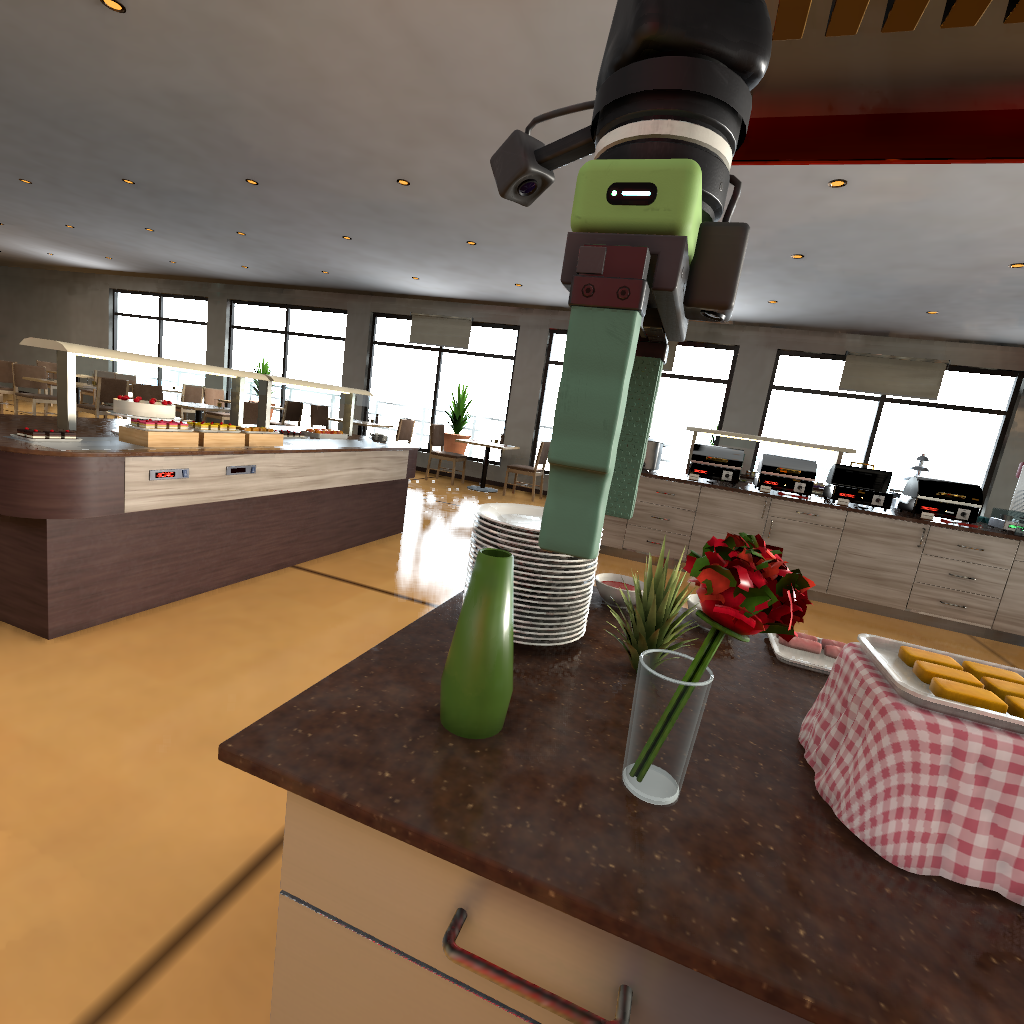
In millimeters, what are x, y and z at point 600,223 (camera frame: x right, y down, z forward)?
(35, -113, 204)

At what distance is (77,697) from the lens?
1.90 meters

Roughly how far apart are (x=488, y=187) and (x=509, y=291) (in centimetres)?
345.4

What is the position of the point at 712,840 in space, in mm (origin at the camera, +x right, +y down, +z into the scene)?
(196, 321, 511)

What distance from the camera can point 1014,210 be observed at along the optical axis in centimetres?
336.3

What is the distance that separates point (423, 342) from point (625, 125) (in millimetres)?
9546

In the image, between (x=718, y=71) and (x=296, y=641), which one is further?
(x=296, y=641)

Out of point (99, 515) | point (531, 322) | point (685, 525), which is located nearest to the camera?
point (99, 515)

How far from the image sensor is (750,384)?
24.919 feet

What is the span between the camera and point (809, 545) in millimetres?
4590

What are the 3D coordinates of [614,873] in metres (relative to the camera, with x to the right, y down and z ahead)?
(0.089, 0.316, 0.456)

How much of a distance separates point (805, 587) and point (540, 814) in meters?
0.34

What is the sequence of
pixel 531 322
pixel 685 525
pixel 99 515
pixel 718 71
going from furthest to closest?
pixel 531 322 > pixel 685 525 > pixel 99 515 > pixel 718 71

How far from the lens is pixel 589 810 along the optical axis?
52.6 cm

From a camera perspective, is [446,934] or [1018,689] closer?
[446,934]

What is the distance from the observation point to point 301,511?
3.58 m

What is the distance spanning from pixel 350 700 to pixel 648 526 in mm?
4630

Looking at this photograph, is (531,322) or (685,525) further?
(531,322)

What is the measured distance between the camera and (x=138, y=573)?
8.426ft

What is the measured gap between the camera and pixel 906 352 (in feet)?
22.76

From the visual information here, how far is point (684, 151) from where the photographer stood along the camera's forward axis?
0.21 metres

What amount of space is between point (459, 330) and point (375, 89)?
591.4 cm

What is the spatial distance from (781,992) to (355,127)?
177.70 inches
